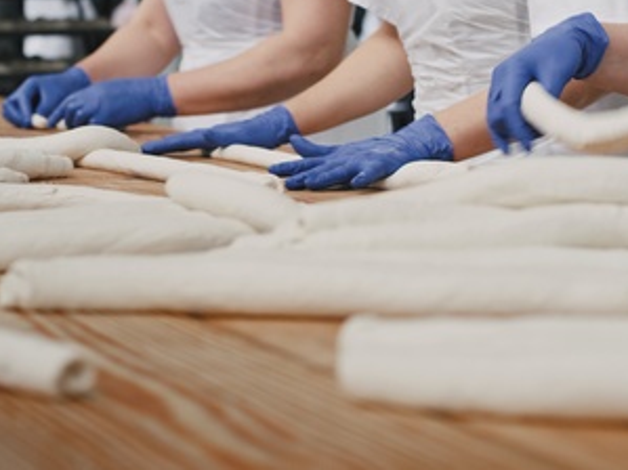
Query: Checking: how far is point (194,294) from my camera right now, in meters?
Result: Approx. 1.44m
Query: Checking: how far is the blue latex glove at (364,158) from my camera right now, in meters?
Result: Approx. 1.94m
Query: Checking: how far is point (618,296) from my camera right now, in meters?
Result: Approx. 1.38m
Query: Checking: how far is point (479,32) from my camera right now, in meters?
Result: Approx. 2.29m
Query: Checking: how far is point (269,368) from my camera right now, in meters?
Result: Approx. 1.36m
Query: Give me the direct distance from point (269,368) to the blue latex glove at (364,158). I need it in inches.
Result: Approx. 24in
